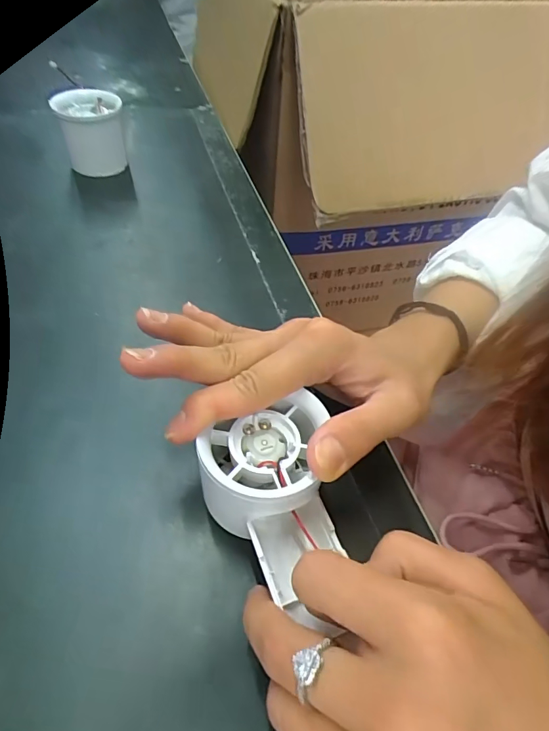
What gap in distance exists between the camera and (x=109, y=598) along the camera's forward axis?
14.98 inches

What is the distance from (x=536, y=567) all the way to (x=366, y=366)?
0.188 meters

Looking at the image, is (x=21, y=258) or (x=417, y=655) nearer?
(x=417, y=655)

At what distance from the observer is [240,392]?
179 millimetres

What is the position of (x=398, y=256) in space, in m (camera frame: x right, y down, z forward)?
(0.174, -0.154, 0.621)

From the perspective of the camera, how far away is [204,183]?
0.402m

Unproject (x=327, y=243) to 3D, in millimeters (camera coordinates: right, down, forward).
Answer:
(68, -156, 567)

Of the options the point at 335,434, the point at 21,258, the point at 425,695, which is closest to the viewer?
the point at 425,695

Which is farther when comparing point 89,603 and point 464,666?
point 89,603

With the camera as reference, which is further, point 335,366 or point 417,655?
point 335,366

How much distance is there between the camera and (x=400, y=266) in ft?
2.102

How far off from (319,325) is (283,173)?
1.197 feet

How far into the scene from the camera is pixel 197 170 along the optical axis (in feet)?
1.365

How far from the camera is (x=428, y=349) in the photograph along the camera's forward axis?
0.235 m

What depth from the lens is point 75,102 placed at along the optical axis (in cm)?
37.5

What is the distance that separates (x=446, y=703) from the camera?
107 millimetres

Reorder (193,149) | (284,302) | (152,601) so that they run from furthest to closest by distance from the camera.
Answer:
(193,149), (152,601), (284,302)

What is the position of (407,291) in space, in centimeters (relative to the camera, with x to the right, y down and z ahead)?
(20.7, -11.5, 68.8)

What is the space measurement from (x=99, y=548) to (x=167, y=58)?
0.590m

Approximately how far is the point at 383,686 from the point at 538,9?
60.0cm

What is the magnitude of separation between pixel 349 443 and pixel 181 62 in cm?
60.7

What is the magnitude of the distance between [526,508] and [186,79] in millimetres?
586

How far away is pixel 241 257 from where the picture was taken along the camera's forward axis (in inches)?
13.39
